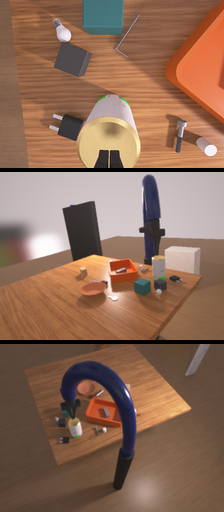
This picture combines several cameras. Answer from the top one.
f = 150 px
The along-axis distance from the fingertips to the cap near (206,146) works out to 10.9cm.
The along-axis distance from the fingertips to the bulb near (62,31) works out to 12.0cm.
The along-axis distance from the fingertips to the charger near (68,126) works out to 12.7cm.
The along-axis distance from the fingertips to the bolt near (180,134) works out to 12.6cm.
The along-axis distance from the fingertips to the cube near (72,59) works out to 10.1cm.
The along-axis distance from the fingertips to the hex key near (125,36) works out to 13.5cm.
